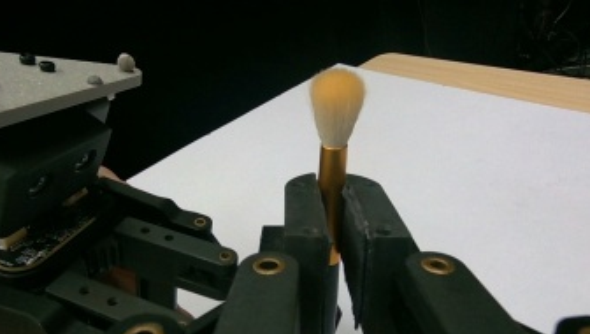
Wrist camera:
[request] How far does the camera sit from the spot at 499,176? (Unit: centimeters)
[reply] 31.6 cm, roughly.
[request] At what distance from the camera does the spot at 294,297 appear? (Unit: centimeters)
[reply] About 6.1 cm from the camera.
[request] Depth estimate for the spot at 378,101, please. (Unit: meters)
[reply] Its depth is about 0.484 m.
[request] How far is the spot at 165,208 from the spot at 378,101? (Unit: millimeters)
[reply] Around 376 mm, point to point.
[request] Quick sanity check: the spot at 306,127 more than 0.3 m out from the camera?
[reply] Yep
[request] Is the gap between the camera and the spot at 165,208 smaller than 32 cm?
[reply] Yep
